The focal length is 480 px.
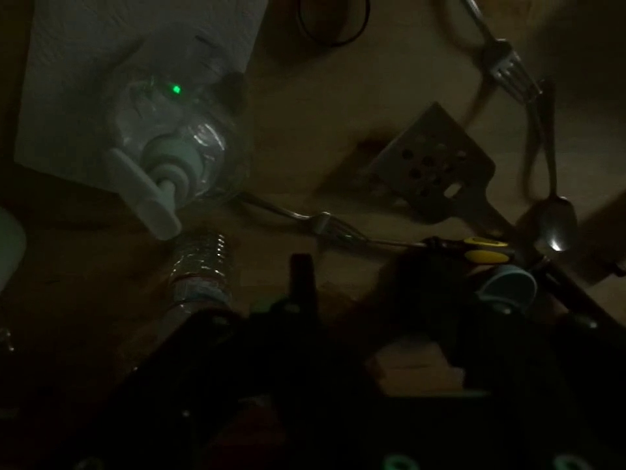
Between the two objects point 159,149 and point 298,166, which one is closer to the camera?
point 159,149

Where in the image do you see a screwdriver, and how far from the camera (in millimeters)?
(485, 249), 542 millimeters

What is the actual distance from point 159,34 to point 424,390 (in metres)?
0.563

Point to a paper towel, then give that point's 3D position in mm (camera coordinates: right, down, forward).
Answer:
(65,98), at (-216, -119, 403)

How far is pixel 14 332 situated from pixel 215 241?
267 millimetres

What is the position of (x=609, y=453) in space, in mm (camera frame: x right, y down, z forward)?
(44, 33, 75)

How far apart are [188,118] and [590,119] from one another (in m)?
0.430

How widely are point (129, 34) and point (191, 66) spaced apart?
0.401ft

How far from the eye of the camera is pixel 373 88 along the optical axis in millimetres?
450

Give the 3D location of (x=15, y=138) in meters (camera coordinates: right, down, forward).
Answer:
(-0.270, -0.088, 0.417)

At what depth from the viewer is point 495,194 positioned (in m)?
0.534

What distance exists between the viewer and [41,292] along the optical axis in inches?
19.83

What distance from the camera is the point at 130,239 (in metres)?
0.487

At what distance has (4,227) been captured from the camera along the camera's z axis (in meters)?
0.421

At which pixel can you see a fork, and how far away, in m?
(332, 227), 0.519 m

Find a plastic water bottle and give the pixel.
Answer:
(199, 283)

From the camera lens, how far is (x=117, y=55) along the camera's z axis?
1.292ft

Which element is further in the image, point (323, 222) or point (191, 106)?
point (323, 222)

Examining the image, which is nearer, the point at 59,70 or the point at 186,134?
the point at 186,134

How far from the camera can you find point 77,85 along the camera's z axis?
0.399 metres

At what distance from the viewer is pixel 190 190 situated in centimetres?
22.7
